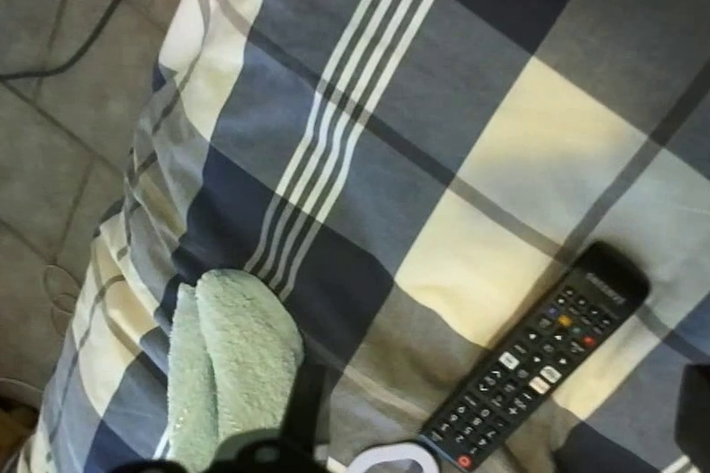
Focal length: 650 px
### When the remote is dragged toward the photo's centre, which side of it leads, left or right?
A. left B. right
A

### If I add a logo on one half, which half makes it overlap the remote, right or left?
A. right B. left
A

### If something struck the small towel at [245, 355] on its right as seen in the photo, would the small towel at [245, 355] move toward the middle or the edge of the frame?
A. the middle B. the edge
B

